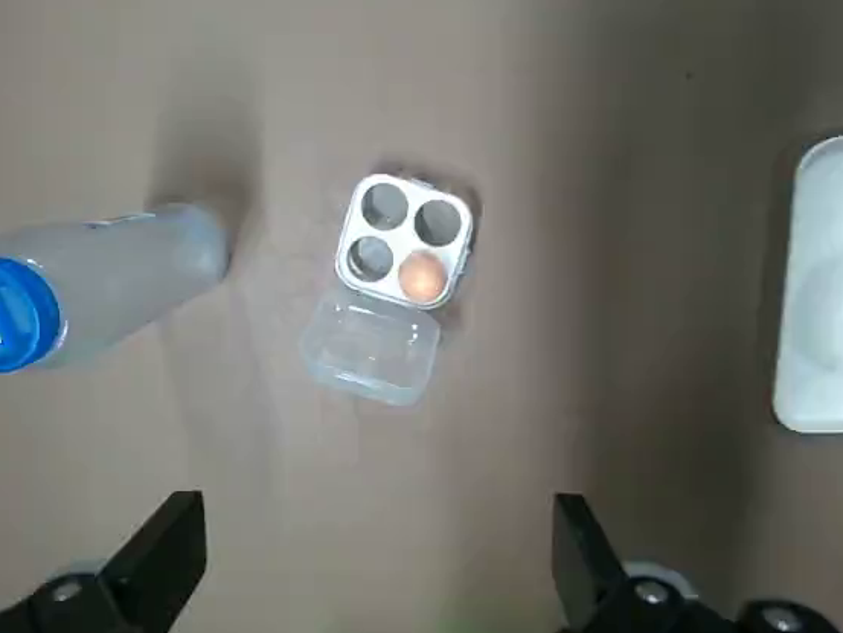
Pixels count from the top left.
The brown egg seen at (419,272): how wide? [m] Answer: 0.041 metres
